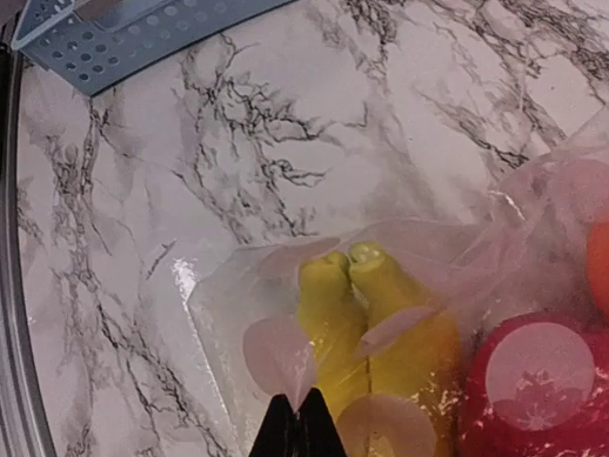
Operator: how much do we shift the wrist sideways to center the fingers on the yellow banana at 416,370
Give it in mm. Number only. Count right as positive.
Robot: 40
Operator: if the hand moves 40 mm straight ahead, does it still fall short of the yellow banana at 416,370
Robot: nope
